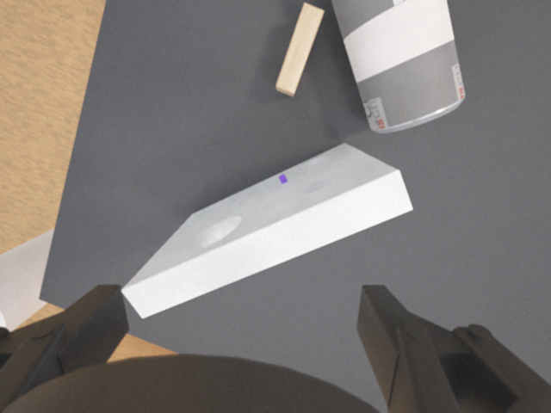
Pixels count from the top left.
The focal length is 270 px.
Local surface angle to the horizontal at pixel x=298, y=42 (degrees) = 0°
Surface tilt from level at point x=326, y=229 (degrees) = 0°
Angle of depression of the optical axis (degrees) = 71°
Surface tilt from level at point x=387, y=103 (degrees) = 47°
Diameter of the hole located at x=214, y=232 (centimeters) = 4 centimeters
